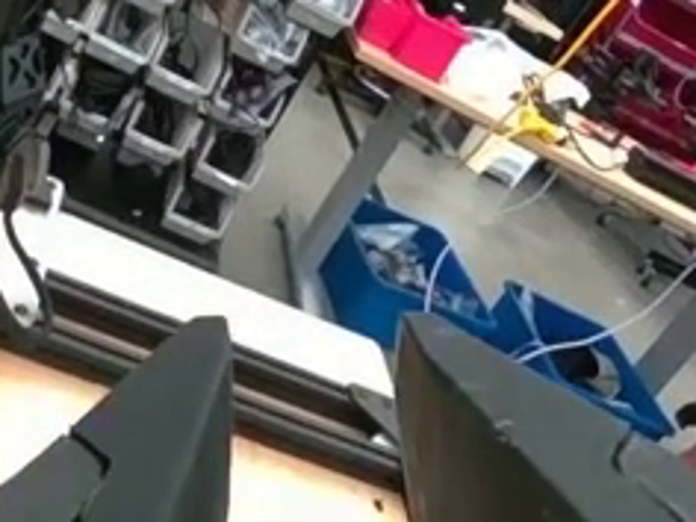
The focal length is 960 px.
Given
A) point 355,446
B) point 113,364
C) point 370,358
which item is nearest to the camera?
point 113,364

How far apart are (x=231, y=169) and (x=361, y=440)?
1.680 m

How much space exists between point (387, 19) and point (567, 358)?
1.204 m

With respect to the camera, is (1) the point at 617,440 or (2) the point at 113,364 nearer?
(1) the point at 617,440

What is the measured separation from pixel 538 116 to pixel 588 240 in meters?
2.276

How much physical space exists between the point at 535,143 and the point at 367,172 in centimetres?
52.2

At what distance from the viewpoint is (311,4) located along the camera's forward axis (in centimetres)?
204.2

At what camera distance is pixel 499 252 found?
3676 millimetres

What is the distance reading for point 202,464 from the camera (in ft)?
0.241

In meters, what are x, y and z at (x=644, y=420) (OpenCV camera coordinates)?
(0.821, 0.441, 2.860)

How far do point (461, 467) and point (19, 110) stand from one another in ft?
1.490

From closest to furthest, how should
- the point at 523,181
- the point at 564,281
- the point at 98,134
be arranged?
1. the point at 98,134
2. the point at 564,281
3. the point at 523,181

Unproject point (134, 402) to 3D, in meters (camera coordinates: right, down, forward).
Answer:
(-0.018, 0.012, 0.079)

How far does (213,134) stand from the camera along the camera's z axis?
222.7 centimetres

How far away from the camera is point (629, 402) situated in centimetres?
292.9

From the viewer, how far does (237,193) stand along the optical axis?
2.293m

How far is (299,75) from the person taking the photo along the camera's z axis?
219.3 cm

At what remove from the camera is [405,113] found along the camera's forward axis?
2561 mm

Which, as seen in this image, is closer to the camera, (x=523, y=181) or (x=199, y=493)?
(x=199, y=493)

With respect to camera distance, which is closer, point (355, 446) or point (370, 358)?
point (355, 446)

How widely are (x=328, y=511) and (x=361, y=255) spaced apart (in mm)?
2133

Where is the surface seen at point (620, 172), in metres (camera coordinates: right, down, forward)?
(0.671, -0.229, 2.480)

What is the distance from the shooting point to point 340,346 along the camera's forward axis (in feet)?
2.553
